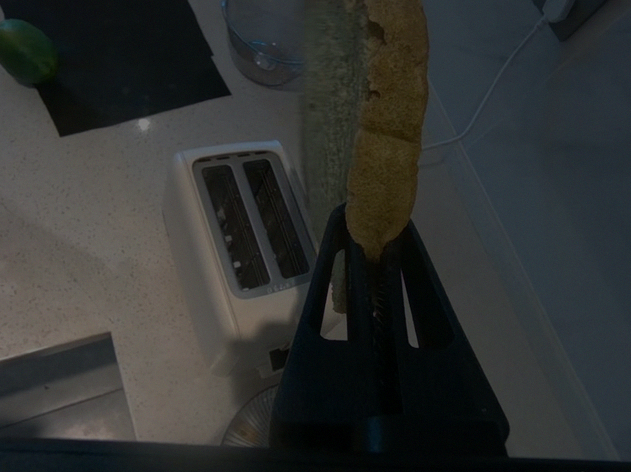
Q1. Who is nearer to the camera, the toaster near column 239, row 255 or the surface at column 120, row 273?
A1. The toaster near column 239, row 255

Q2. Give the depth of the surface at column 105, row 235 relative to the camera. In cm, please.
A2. 52.3 centimeters

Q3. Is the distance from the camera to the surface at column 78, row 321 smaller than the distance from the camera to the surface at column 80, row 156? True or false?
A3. True

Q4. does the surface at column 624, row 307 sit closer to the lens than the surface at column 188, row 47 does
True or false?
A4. True

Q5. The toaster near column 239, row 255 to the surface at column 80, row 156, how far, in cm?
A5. 29.8 centimeters

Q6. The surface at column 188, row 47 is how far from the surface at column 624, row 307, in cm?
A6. 75.3 centimeters

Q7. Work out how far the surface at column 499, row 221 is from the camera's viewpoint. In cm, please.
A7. 72.0 centimeters

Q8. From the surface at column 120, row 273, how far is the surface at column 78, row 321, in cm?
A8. 6.7 centimeters

